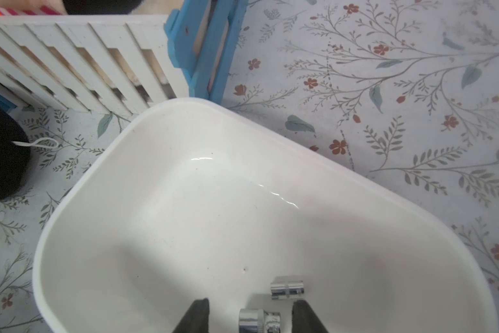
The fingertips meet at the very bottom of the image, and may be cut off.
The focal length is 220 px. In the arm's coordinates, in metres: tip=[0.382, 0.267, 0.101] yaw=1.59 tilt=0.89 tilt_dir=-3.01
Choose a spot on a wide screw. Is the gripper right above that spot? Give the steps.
Wide screw: pixel (260, 330)
Where the gripper would land: (263, 304)
Offset right in the image ~ -0.002 m
Offset up in the image ~ -0.015 m
Image right, in the arm's axes = (cos(yaw), sin(yaw)) = (cos(1.59), sin(1.59)) = (-0.019, 1.000)
Image up, in the arm's axes = (-sin(yaw), cos(yaw)) = (-1.000, -0.019)
Move = offset right * image right + offset up * image up = -0.002 * (-0.019, 1.000) + (-0.015) * (-1.000, -0.019) = (0.015, -0.002) m
Goal = tip + move = (0.382, 0.267) + (0.015, -0.002) = (0.397, 0.265) m
Length of the move = sqrt(0.015**2 + (-0.002)**2) = 0.015 m
Lined up (within 0.02 m)? 0.015 < 0.02, so yes
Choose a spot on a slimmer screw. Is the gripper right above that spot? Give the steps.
Slimmer screw: pixel (287, 288)
Where the gripper would land: (263, 304)
Offset right in the image ~ 0.019 m
Offset up in the image ~ 0.012 m
Image right, in the arm's axes = (cos(yaw), sin(yaw)) = (cos(1.59), sin(1.59)) = (-0.019, 1.000)
Image up, in the arm's axes = (-sin(yaw), cos(yaw)) = (-1.000, -0.019)
Move = offset right * image right + offset up * image up = 0.019 * (-0.019, 1.000) + 0.012 * (-1.000, -0.019) = (-0.012, 0.019) m
Goal = tip + move = (0.382, 0.267) + (-0.012, 0.019) = (0.370, 0.286) m
Length of the move = sqrt((-0.012)**2 + 0.019**2) = 0.022 m
Lined up (within 0.02 m)? 0.022 >= 0.02, so no
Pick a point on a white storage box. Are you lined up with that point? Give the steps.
White storage box: pixel (42, 268)
Where the gripper would land: (263, 304)
Offset right in the image ~ -0.138 m
Offset up in the image ~ 0.020 m
Image right, in the arm's axes = (cos(yaw), sin(yaw)) = (cos(1.59), sin(1.59)) = (-0.019, 1.000)
Image up, in the arm's axes = (-sin(yaw), cos(yaw)) = (-1.000, -0.019)
Move = offset right * image right + offset up * image up = -0.138 * (-0.019, 1.000) + 0.020 * (-1.000, -0.019) = (-0.017, -0.138) m
Goal = tip + move = (0.382, 0.267) + (-0.017, -0.138) = (0.365, 0.129) m
Length of the move = sqrt((-0.017)**2 + (-0.138)**2) = 0.139 m
Lined up (within 0.02 m)? 0.139 >= 0.02, so no
